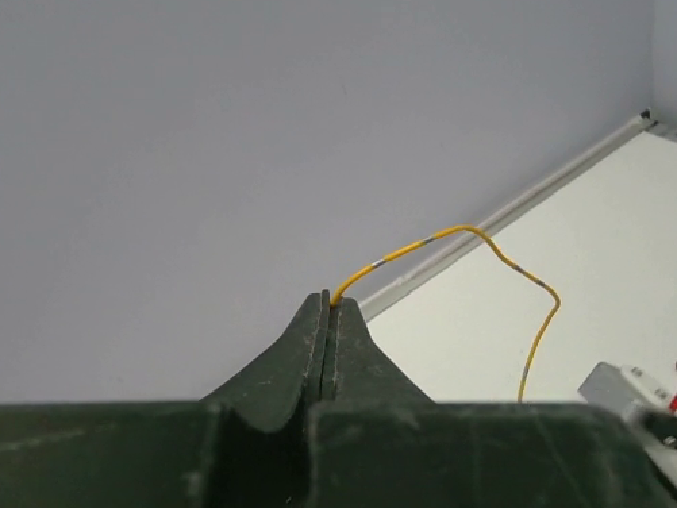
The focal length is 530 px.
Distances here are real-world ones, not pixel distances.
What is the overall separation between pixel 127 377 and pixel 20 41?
43.0 centimetres

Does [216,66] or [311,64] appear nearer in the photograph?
[216,66]

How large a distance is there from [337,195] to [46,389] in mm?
442

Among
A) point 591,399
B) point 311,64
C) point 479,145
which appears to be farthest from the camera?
point 479,145

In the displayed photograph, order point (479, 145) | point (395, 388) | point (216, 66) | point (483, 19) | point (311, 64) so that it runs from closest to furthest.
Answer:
1. point (395, 388)
2. point (216, 66)
3. point (311, 64)
4. point (483, 19)
5. point (479, 145)

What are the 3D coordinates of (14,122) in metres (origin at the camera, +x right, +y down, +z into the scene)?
(-0.304, -0.124, 0.499)

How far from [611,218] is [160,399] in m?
0.712

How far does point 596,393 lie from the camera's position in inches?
11.92

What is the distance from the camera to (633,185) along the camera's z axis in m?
0.808

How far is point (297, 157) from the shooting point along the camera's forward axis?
2.163ft

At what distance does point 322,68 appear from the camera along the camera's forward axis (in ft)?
2.013

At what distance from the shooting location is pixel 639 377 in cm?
30.0

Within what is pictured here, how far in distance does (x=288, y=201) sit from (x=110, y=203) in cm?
21.3

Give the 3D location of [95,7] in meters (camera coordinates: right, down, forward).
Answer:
(-0.222, -0.225, 0.482)

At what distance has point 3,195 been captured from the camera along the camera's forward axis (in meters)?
0.526

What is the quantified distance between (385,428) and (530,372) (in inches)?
26.49

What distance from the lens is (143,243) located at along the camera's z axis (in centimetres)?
62.5

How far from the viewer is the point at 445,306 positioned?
30.32 inches

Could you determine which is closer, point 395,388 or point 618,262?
point 395,388

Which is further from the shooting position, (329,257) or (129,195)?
(329,257)

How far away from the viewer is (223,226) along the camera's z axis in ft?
2.168

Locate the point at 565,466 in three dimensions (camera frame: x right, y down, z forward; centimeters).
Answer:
(1.4, 1.3, 3.1)

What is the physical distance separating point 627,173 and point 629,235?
141 mm
